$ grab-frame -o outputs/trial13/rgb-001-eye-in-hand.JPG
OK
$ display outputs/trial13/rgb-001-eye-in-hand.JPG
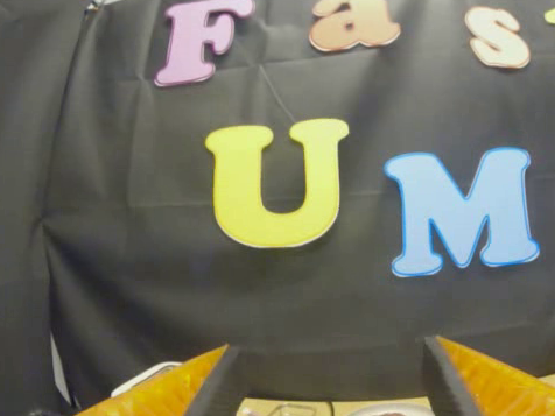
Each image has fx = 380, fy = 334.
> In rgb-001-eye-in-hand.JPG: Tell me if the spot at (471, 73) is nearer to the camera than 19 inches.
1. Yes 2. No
2
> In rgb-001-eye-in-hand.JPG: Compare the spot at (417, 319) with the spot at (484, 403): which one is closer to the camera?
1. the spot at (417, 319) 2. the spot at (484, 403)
2
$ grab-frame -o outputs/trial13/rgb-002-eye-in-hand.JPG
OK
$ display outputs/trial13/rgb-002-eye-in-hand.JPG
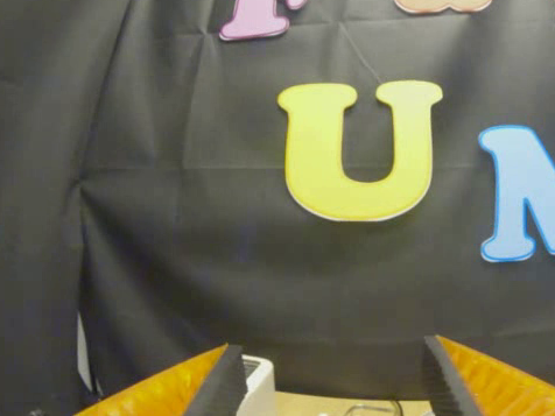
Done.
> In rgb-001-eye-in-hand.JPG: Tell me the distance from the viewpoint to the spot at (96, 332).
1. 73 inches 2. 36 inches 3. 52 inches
2
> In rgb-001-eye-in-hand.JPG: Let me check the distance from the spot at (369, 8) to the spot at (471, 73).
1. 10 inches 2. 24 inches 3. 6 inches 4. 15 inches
4
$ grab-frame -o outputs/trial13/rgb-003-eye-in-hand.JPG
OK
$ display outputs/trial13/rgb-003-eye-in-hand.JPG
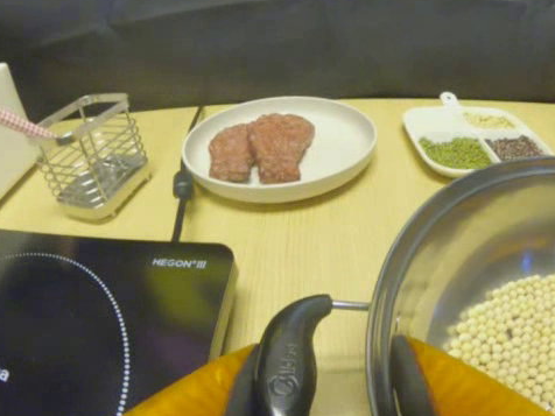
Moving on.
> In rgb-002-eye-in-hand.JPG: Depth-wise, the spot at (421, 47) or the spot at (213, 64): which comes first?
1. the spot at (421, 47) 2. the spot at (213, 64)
1
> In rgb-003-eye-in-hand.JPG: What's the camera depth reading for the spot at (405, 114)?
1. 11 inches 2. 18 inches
2
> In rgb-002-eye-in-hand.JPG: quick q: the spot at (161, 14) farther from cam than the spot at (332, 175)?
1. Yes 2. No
1
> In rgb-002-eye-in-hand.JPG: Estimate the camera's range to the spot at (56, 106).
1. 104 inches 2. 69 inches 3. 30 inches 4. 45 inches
3
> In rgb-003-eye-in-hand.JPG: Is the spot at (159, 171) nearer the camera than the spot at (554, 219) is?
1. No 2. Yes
1
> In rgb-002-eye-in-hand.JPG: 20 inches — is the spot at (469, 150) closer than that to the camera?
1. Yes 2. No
2
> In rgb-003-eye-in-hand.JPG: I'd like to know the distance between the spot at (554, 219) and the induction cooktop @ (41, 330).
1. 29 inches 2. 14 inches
2
